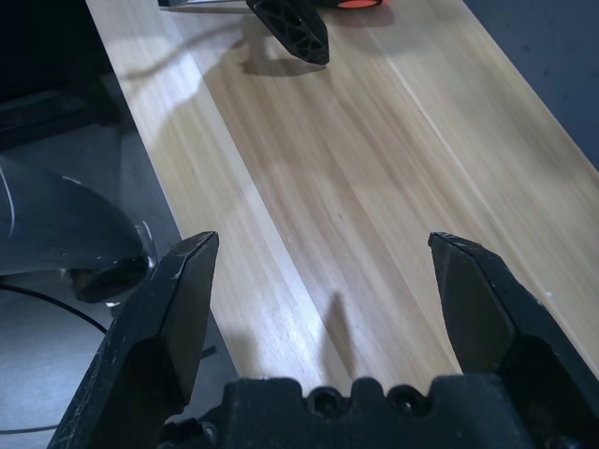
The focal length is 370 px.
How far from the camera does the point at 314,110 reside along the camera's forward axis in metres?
0.258

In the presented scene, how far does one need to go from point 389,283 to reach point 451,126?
0.128 metres

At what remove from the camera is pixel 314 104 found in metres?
0.260

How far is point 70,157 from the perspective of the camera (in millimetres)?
860

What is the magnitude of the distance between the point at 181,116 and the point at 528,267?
242 mm

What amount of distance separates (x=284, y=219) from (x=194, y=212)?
5.4 centimetres

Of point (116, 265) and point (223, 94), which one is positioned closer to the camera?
point (223, 94)

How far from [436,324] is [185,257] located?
164mm

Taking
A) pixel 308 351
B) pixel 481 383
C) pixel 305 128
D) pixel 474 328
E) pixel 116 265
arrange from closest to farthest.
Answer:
pixel 481 383
pixel 474 328
pixel 308 351
pixel 305 128
pixel 116 265

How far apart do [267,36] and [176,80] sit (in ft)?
0.255

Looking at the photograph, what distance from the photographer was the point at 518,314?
0.081 meters

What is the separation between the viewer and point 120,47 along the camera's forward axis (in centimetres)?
25.8

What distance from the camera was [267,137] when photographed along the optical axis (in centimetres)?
24.6

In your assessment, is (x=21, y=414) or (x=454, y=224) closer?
(x=454, y=224)

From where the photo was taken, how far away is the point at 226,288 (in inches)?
8.17

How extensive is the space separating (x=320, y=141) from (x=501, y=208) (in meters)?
0.128

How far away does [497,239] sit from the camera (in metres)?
0.235

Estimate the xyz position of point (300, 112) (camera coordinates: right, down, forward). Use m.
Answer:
(0.004, -0.076, 0.256)

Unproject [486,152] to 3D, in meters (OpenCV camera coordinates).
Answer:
(0.134, -0.049, 0.260)

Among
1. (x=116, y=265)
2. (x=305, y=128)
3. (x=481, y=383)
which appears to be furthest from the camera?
(x=116, y=265)

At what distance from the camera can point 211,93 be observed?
254mm

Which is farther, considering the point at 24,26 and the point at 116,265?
the point at 24,26

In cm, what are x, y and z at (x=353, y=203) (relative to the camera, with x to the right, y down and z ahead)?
(3.6, -1.2, 23.5)
